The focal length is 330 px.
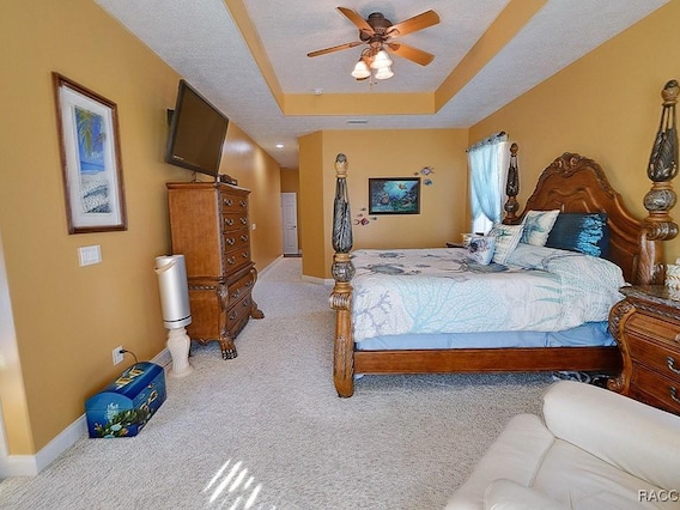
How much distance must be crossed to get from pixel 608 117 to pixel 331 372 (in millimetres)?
3056

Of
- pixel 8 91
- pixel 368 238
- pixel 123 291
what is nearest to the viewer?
pixel 8 91

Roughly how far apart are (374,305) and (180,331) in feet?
5.30

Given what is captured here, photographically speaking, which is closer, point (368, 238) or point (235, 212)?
point (235, 212)

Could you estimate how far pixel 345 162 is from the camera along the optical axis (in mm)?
2197

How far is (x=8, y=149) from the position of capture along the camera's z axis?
157cm

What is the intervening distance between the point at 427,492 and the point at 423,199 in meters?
4.62

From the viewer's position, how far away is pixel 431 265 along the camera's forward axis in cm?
299

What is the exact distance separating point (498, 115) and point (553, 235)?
2.30 meters

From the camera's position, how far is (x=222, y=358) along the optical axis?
9.77ft

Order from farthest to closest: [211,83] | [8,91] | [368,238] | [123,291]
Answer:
1. [368,238]
2. [211,83]
3. [123,291]
4. [8,91]

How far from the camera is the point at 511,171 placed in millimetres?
3903

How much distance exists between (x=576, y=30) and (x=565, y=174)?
1.15 m

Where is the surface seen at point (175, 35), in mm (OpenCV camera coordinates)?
(-1254, -1674, 2506)

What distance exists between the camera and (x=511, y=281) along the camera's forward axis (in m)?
2.24

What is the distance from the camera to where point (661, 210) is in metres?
2.05

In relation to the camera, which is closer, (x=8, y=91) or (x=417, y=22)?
(x=8, y=91)

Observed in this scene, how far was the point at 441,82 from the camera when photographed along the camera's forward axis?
4151 millimetres

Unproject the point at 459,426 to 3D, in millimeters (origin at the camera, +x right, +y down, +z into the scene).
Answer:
(716, 1032, 1960)

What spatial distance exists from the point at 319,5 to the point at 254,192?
3.92 meters

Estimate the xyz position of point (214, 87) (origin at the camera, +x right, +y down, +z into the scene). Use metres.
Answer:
(-1.33, -1.78, 3.50)

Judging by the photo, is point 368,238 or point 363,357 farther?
point 368,238

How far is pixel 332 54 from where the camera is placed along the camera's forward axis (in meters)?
3.33
